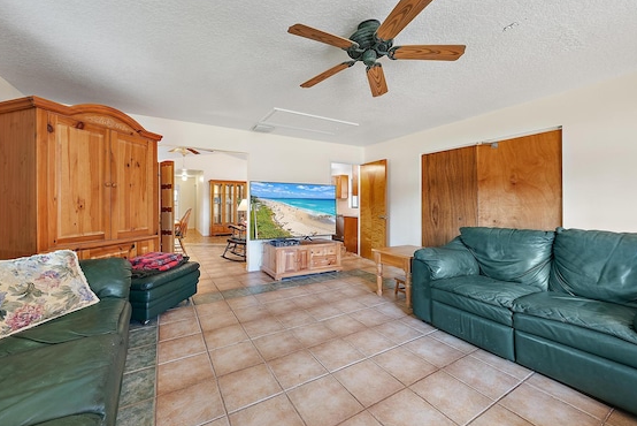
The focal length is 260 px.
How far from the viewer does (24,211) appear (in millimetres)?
2019

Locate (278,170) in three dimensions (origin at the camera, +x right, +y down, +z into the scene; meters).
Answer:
(-0.74, -0.77, 4.62)

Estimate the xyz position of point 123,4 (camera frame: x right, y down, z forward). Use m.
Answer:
(-1.22, -1.30, 1.49)

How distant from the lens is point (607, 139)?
279 centimetres

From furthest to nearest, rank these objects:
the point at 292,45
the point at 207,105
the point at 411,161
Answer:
the point at 411,161
the point at 207,105
the point at 292,45

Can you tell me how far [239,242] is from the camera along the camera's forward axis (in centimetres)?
504

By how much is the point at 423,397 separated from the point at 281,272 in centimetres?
266

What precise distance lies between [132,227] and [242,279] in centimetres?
171

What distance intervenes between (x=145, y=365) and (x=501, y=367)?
8.56ft

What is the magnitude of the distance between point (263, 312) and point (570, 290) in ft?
9.07

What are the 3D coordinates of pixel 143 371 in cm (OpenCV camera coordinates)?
(-125, 112, 178)

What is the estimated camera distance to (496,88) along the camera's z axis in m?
2.88

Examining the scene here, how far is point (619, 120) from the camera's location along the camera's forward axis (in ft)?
8.91

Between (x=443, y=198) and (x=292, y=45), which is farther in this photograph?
(x=443, y=198)

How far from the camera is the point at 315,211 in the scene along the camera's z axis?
15.3 feet

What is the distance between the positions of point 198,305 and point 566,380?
3.20 metres

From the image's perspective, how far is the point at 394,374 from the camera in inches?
74.0

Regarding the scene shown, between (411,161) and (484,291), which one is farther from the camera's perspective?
(411,161)

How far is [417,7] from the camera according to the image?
133cm

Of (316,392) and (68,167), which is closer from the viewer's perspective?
(316,392)

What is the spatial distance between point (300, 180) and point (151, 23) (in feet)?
11.0

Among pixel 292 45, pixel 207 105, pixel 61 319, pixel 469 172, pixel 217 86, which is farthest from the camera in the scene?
pixel 469 172

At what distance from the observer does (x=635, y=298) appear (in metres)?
2.01
